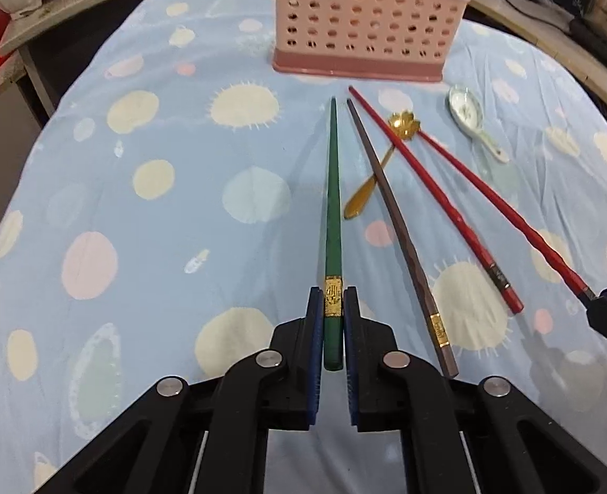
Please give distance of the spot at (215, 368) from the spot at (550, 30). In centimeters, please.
81.1 cm
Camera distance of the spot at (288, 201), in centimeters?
21.9 cm
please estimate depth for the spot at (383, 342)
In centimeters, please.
8.5 cm
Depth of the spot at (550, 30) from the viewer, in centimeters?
42.2 cm
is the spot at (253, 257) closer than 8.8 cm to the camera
no
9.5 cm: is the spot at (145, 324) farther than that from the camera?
yes
